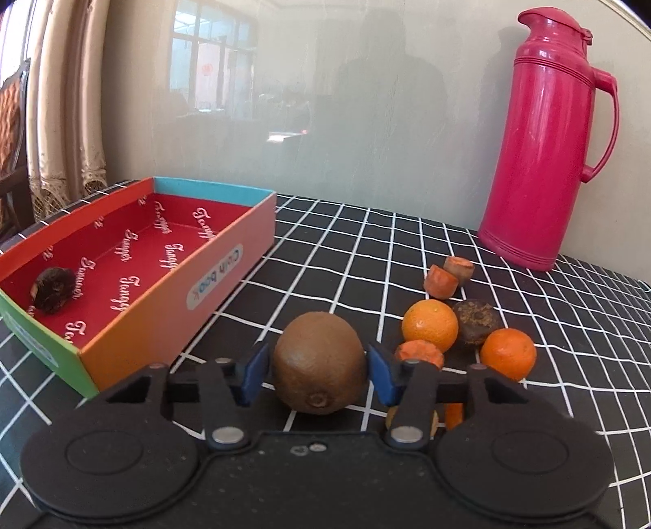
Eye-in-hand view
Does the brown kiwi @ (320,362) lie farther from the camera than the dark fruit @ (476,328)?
no
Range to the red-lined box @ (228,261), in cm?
The depth is 21.4 cm.
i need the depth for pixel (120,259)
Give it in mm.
Roughly 253 mm.
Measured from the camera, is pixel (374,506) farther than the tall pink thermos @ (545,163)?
no
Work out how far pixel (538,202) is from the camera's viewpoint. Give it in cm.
About 30.2 cm from the camera.
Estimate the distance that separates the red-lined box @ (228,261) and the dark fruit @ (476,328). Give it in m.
That's roughly 0.185 m.
